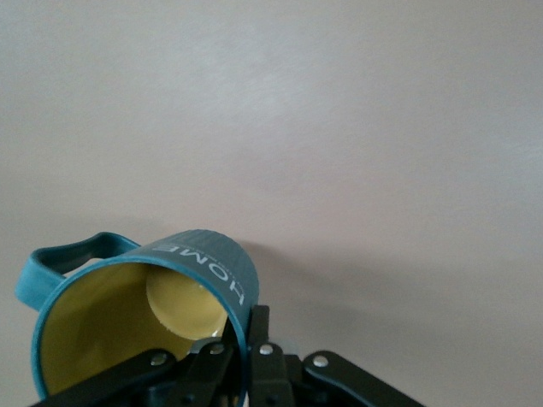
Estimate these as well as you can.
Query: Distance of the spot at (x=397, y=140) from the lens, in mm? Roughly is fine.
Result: 270 millimetres.
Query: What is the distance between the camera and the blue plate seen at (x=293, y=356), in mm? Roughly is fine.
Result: Blue plate not visible.
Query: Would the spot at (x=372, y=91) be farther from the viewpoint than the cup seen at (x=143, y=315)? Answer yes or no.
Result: Yes.
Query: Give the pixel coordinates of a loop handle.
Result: (x=61, y=259)
